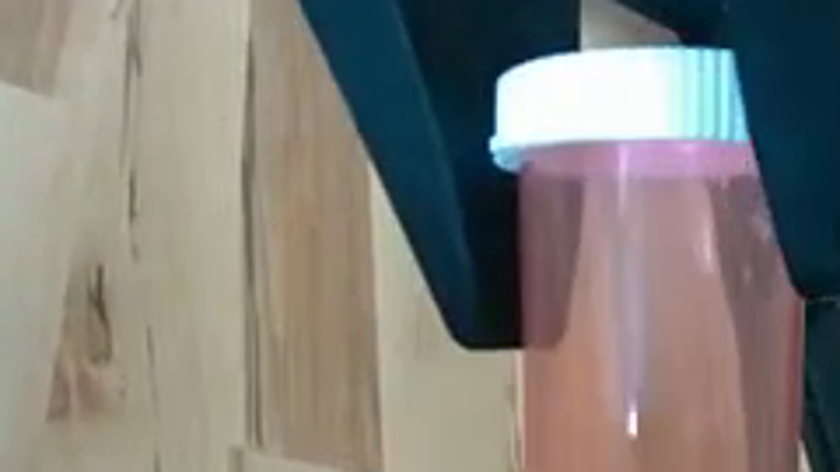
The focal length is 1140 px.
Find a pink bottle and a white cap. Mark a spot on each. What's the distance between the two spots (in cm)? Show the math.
Pink bottle: pixel (659, 295), depth ≈ 8.7 cm
White cap: pixel (628, 92), depth ≈ 8.5 cm
Difference in the image plane ≈ 1.5 cm
Depth difference = 8.7 - 8.5 = 0.2 cm
Distance = √(difference in the image plane² + depth difference²) = √(1.5² + 0.2²) = 1.5 cm
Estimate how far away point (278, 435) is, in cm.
29.8
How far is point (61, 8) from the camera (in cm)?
33.8
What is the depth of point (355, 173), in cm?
37.4
